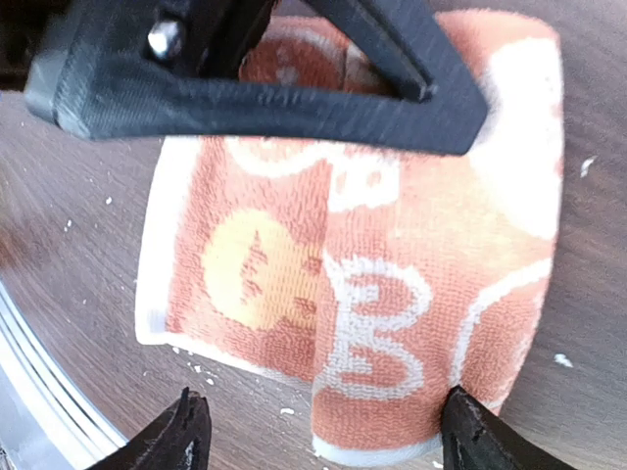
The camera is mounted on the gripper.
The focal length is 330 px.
> I'd like the distance from the camera to the spot at (158, 211). I need it in cm.
11.8
> Give the depth of the spot at (543, 117) relative to the camera. I need it in cm.
6.2
> Could you estimate how far the spot at (384, 402) is from the camera (cm)?
8.3
> How distant is the spot at (384, 402) from the spot at (543, 117) (cm)?
8.5
> Tell me the distance between the spot at (364, 252) and the spot at (392, 303). I need it in cm.
1.5
> Report the point-to-point distance between the spot at (560, 404) and the spot at (205, 364). I need it in cm.
15.2
